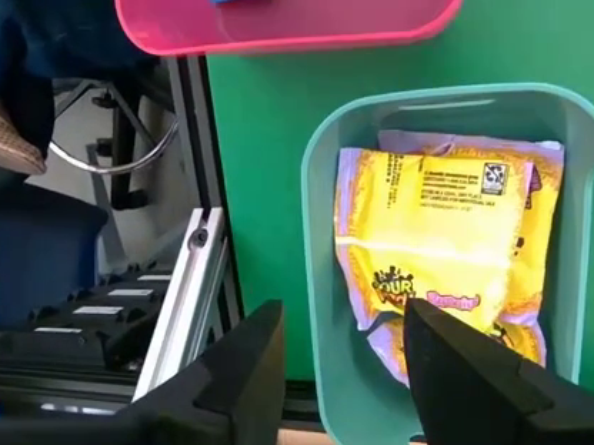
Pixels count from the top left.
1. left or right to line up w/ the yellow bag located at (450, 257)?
right
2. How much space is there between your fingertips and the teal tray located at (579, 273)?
approximately 11.1 centimetres
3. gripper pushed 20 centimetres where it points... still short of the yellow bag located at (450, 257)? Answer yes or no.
no
